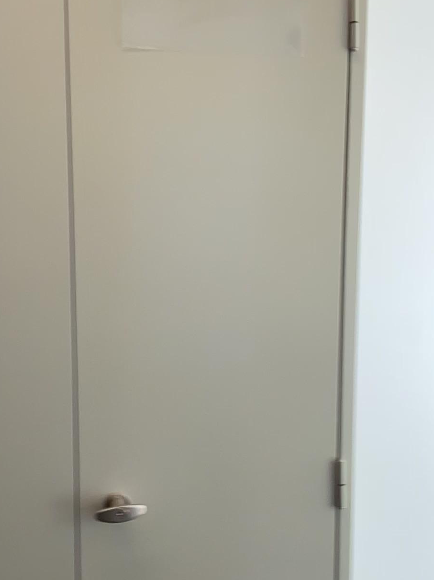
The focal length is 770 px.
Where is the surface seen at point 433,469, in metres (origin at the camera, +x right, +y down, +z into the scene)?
(0.58, 0.48, 2.04)

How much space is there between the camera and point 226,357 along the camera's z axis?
130 cm

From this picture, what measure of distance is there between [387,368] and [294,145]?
0.87m

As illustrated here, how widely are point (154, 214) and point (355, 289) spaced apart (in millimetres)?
404

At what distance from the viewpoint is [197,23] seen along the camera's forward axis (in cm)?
122

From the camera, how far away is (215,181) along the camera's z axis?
1.26 m

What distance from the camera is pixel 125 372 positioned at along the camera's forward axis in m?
1.25

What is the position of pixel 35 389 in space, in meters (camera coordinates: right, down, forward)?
(-0.29, 0.16, 1.21)

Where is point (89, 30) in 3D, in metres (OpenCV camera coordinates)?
(-0.20, -0.40, 1.18)

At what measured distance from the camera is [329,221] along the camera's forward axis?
1327 mm

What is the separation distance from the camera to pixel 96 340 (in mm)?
1230

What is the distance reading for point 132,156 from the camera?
3.99ft

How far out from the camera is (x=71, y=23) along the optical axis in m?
1.17

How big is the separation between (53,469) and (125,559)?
0.67 ft

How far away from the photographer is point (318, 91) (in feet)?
4.24

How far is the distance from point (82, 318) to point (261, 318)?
12.0 inches
